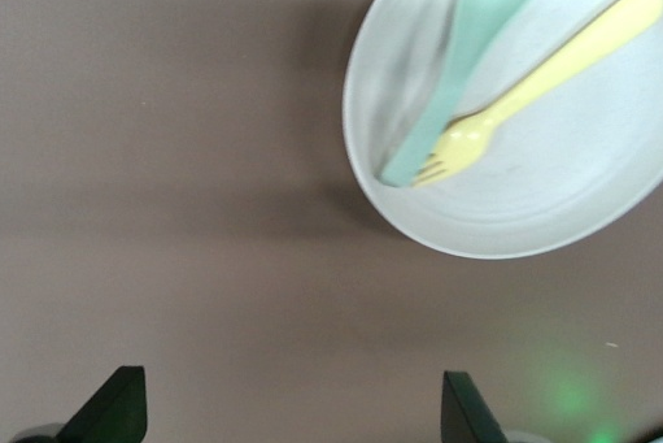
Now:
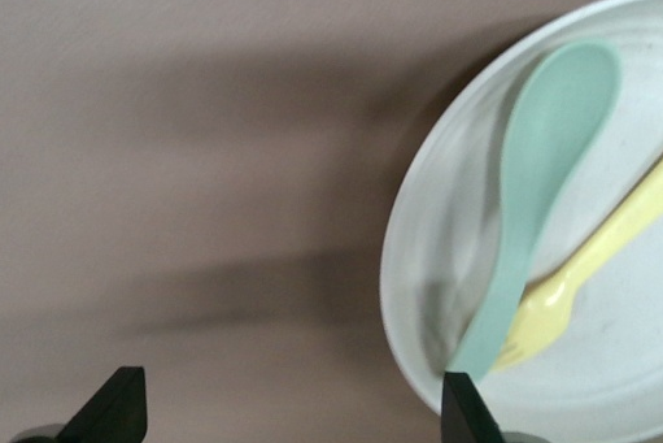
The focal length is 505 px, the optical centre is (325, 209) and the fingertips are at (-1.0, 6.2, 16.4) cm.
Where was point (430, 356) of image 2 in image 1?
[373, 163]
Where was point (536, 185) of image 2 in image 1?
[479, 28]
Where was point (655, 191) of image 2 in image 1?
[570, 57]
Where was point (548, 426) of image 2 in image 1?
[449, 238]
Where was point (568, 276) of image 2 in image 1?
[489, 116]
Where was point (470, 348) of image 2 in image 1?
[398, 161]
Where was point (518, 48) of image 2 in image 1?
out of view
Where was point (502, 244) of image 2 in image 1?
[442, 76]
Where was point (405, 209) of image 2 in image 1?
[373, 26]
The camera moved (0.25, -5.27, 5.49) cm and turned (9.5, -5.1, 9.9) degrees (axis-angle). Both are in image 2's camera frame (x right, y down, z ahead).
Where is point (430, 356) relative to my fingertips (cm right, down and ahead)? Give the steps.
Same point in image 1: (373, 163)
Lens distortion: small
Without the rotation = (373, 163) rotated by (-9.5, 5.1, -9.9) degrees = (417, 235)
Parallax in y = 235 − 356 = -121 px
Pixels from centre = 235 − 209 = 26 px
Depth = (focal length × move down − pixels from centre × move ahead) / parallax = (505 × (-5.27) − 26 × 5.49) / (-121) = (-2661.35 − 142.74) / (-121) = -2804.09 / (-121) = 23.2 cm
Right of the camera = (x − centre x) × depth / focal length = (430 − 325) × 23.2 / 505 = 4.8 cm
Down from the camera = (y − centre y) × depth / focal length = (356 − 209) × 23.2 / 505 = 6.8 cm
From the fingertips = (right, down, depth) − fingertips = (4.8, 6.8, 23.2) − (-1.0, 6.2, 16.4) = (5.8, 0.6, 6.8) cm
Would the fingertips close on that exact spot? no
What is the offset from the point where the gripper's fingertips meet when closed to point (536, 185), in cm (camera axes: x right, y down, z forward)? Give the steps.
Same point in image 1: (479, 28)
Lens distortion: small
Without the rotation = (479, 28) rotated by (-9.5, 5.1, -9.9) degrees = (495, 87)
Parallax in y = 87 − 185 = -98 px
Pixels from centre = 87 − 209 = -122 px
Depth = (focal length × move down − pixels from centre × move ahead) / parallax = (505 × (-5.27) − (-122) × 5.49) / (-98) = (-2661.35 − (-669.78)) / (-98) = -1991.57 / (-98) = 20.3 cm
Right of the camera = (x − centre x) × depth / focal length = (536 − 325) × 20.3 / 505 = 8.5 cm
Down from the camera = (y − centre y) × depth / focal length = (185 − 209) × 20.3 / 505 = -1.0 cm
From the fingertips = (right, down, depth) − fingertips = (8.5, -1.0, 20.3) − (-1.0, 6.2, 16.4) = (9.5, -7.2, 3.9) cm
Would the fingertips close on that exact spot? no
